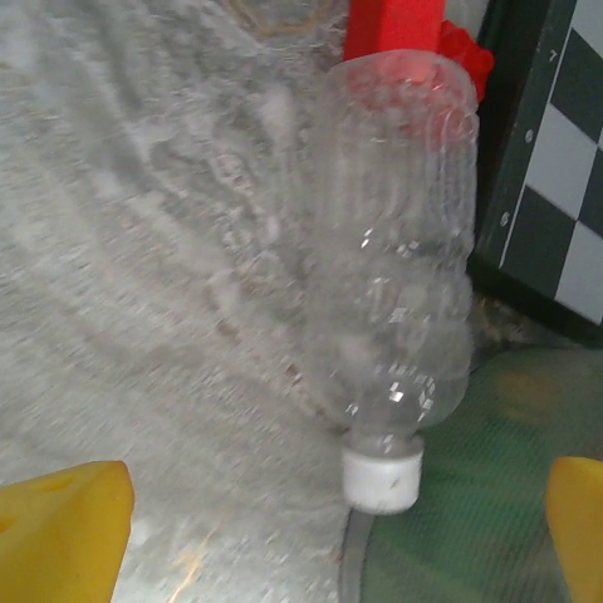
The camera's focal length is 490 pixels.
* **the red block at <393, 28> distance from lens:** 19.2 cm.
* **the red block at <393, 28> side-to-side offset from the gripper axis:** Right: 2.2 cm.
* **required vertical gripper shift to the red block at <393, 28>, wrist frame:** Up: 8.6 cm.
